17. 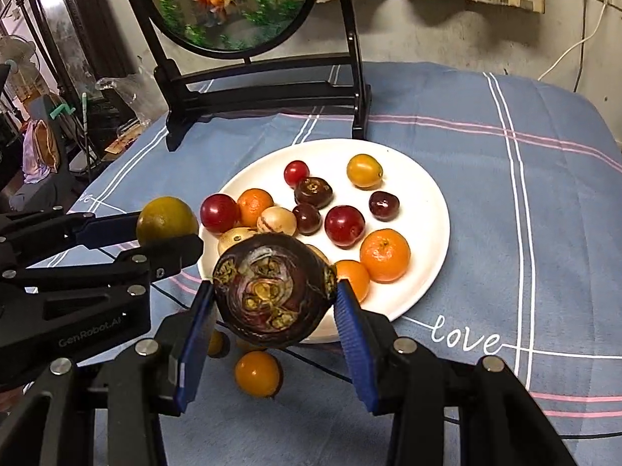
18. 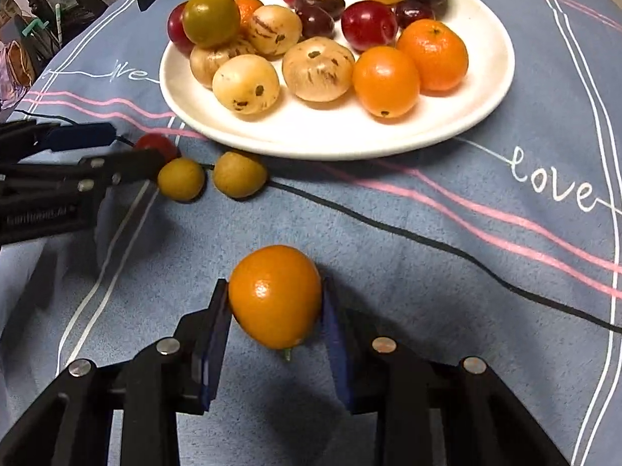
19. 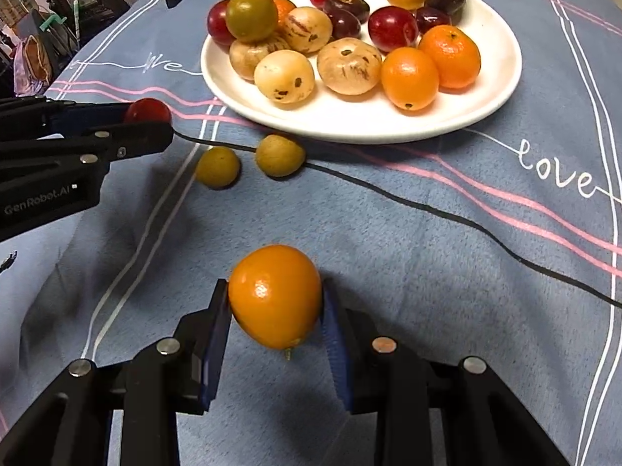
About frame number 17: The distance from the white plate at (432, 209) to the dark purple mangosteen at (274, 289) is 23.3 cm.
